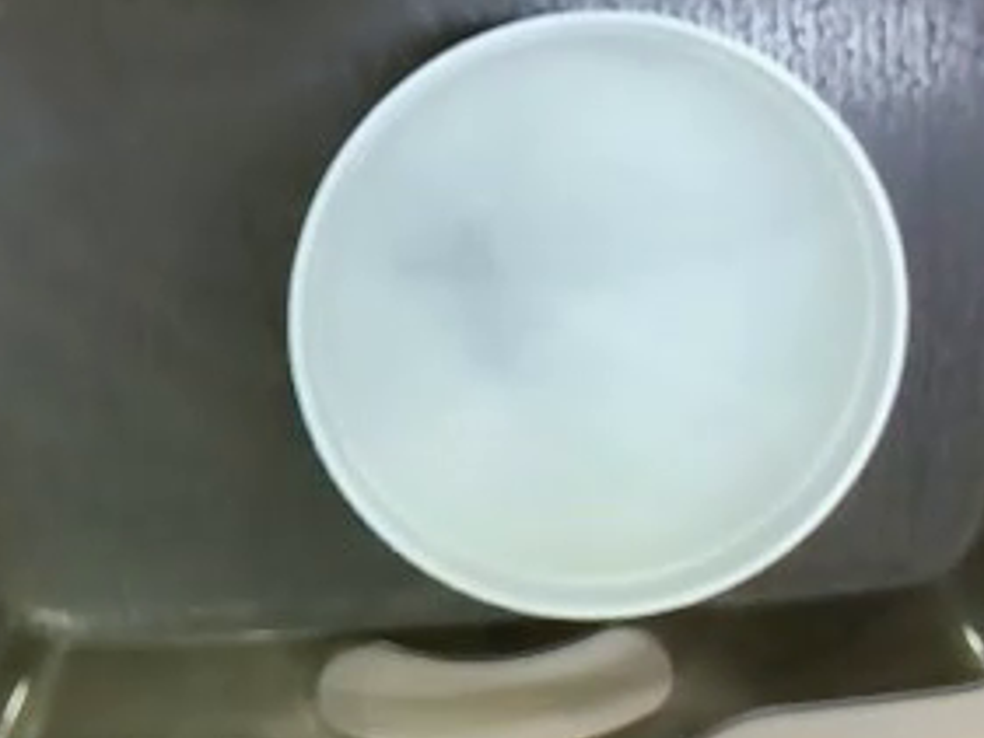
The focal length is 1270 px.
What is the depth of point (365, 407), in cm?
27.9
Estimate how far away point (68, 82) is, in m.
0.26
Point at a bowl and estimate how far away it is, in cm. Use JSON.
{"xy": [600, 313], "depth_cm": 27.3}
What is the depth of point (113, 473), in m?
0.29
